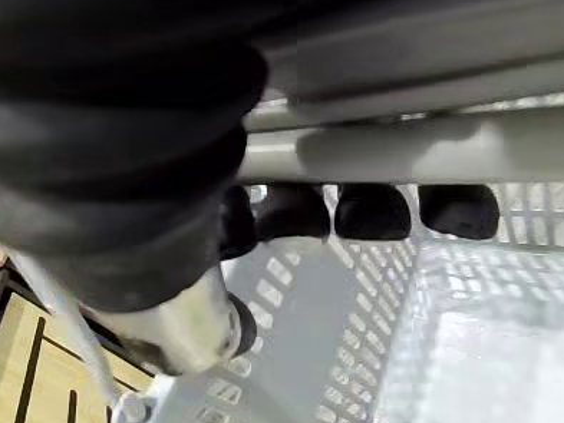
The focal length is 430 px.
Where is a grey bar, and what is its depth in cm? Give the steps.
Location: (527, 142)
Endpoints: (497, 114), (498, 181)
Span in the image = √((498 - 497)² + (181 - 114)²) = 67 px
Physical span ≈ 1.1 cm
Depth = focal length × physical span / span in the image = 430 × 1.1 / 67 = 7.1 cm
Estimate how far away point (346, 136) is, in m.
0.09
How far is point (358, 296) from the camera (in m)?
0.28
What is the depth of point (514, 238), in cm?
32.2
